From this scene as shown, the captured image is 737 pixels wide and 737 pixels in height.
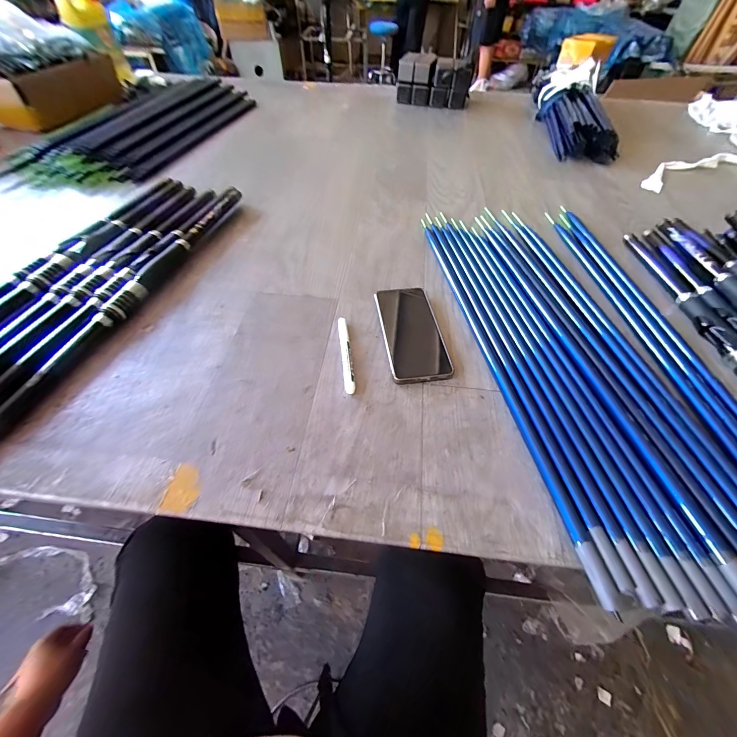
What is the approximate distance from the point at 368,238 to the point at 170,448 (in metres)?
0.455

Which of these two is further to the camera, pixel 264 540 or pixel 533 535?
pixel 264 540

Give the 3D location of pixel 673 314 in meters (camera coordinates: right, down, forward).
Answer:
(0.454, -0.081, 0.495)

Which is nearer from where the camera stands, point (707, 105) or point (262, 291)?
point (262, 291)

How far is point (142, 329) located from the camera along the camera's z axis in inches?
17.53

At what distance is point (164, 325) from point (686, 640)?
1.405 meters

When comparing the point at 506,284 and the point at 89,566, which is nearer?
the point at 506,284

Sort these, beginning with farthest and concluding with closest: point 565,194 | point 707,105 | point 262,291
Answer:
1. point 707,105
2. point 565,194
3. point 262,291

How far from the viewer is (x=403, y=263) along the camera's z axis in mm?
554

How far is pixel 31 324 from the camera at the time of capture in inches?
16.23

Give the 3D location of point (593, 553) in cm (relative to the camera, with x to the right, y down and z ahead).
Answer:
(19.2, 15.8, 28.3)

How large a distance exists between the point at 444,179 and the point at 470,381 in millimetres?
555

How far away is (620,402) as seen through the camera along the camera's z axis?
0.383 m

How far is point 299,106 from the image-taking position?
1.008 meters

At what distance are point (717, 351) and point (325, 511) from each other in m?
0.534

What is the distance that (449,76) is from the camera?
1.008m

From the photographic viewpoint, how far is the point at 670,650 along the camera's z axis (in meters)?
0.853

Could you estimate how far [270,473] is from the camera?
0.332 meters

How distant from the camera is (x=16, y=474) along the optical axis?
32.1 cm

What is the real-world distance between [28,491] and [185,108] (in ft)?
3.415

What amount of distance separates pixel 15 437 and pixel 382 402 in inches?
15.18

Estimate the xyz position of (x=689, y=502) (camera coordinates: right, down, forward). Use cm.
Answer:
(30.1, 12.6, 31.1)

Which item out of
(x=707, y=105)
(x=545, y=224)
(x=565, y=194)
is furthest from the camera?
(x=707, y=105)
